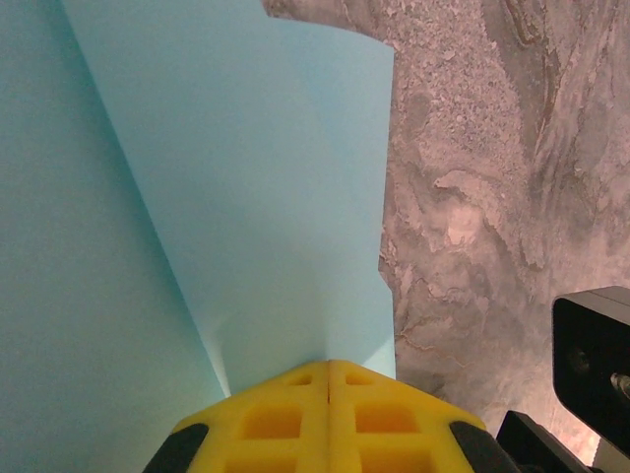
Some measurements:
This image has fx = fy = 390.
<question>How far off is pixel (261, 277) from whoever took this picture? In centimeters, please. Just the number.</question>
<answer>8</answer>
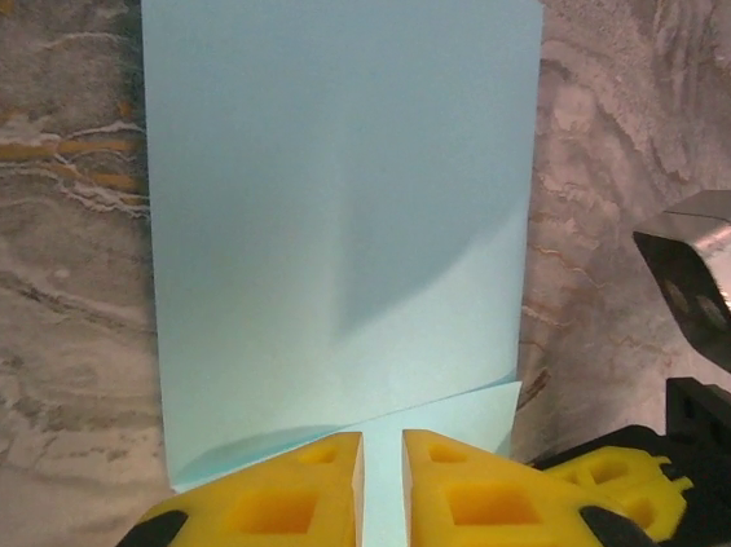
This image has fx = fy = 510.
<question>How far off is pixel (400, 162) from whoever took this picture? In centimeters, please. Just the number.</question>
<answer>12</answer>
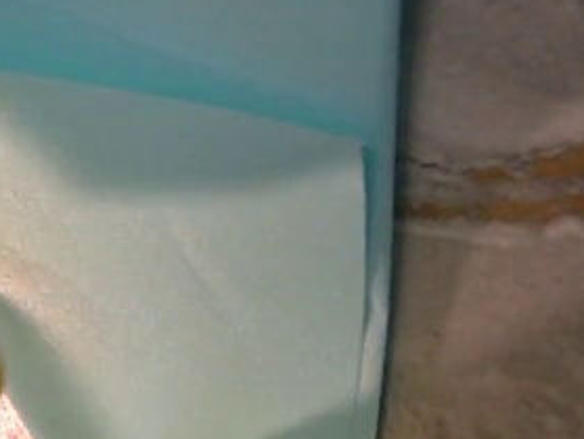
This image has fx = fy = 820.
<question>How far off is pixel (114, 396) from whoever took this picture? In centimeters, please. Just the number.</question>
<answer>9</answer>
